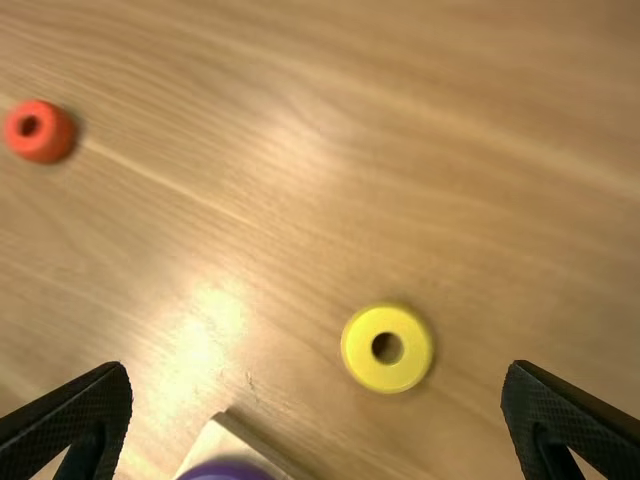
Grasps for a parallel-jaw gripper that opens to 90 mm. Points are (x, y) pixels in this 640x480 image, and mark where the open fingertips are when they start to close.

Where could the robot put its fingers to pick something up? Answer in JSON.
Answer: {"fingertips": [[328, 369], [443, 321]]}

